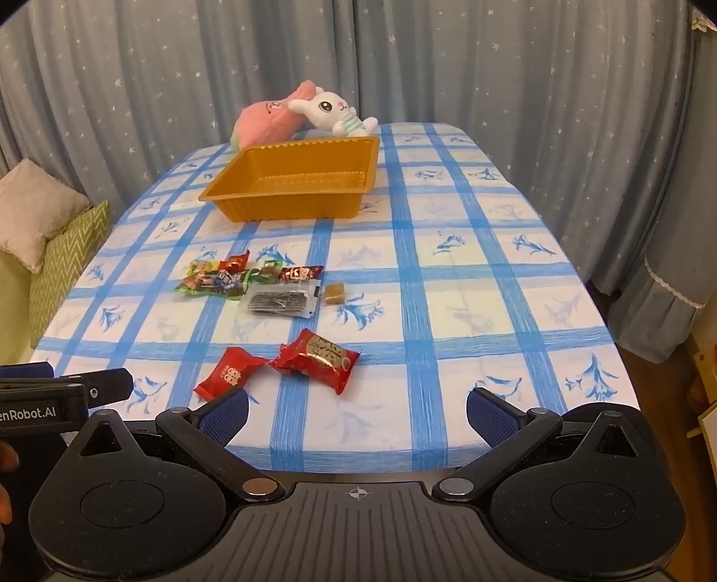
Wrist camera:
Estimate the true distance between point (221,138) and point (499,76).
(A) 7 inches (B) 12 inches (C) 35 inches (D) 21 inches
(C) 35 inches

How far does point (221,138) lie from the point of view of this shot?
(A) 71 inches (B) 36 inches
(B) 36 inches

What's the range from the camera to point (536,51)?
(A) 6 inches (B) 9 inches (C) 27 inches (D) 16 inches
(C) 27 inches

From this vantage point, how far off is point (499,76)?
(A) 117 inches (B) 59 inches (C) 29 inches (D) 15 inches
(C) 29 inches

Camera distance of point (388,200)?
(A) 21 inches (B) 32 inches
(A) 21 inches

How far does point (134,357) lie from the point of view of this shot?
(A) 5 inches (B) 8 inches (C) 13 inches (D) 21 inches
(C) 13 inches

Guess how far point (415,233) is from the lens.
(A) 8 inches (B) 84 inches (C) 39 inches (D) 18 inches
(D) 18 inches

